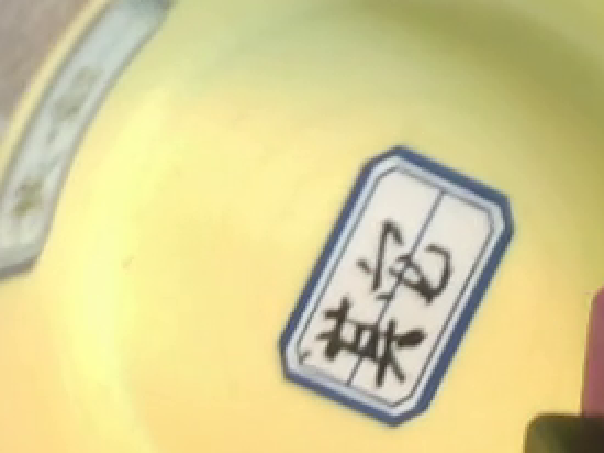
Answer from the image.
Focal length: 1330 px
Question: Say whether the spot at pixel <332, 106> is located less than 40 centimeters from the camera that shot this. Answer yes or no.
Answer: Yes

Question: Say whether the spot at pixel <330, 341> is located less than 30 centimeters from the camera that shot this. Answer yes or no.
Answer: Yes

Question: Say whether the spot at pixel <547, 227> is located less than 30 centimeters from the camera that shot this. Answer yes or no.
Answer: Yes

